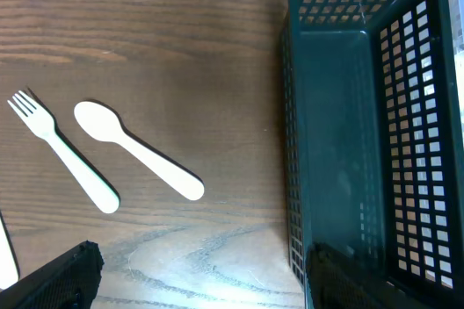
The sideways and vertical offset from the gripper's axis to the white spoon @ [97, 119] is 0.110m to the left and 0.027m down.
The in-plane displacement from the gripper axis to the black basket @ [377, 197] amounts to 0.187m to the right and 0.097m down.
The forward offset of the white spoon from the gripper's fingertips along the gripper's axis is 0.220m.
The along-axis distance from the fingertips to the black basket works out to 0.179m.
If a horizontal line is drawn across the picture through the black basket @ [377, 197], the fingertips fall below it.
